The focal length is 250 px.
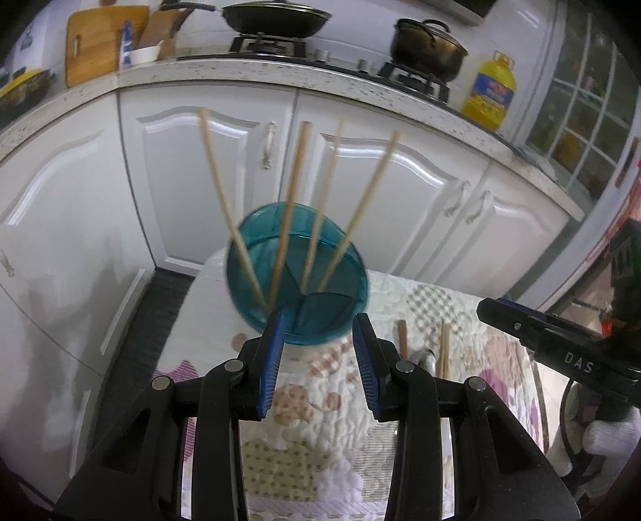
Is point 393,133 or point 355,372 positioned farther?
point 393,133

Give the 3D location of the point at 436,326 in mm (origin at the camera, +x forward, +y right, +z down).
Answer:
(337, 183, 99)

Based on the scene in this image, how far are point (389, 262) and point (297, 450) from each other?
0.572 m

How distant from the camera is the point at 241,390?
71 mm

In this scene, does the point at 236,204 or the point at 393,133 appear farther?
the point at 236,204

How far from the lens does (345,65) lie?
2.330 feet

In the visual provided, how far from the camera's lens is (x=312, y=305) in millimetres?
212

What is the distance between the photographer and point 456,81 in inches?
26.64

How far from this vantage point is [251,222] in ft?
0.662

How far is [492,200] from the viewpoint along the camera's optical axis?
1.614 ft

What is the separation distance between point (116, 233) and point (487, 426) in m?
0.783

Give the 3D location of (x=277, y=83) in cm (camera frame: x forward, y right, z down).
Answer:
(34.6, -7.0, -31.3)

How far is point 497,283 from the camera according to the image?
2.374 ft

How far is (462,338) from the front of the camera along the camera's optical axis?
330mm

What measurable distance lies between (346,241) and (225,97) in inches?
15.66

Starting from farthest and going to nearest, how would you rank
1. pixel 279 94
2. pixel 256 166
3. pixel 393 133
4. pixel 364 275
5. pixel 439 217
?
pixel 439 217
pixel 256 166
pixel 393 133
pixel 279 94
pixel 364 275

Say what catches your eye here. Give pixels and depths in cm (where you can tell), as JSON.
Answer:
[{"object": "speckled stone worktop", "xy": [248, 74], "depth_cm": 33.1}, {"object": "yellow oil bottle", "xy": [489, 91], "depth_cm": 57.3}, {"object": "black lidded wok", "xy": [277, 17]}]

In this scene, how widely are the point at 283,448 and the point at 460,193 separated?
588 millimetres
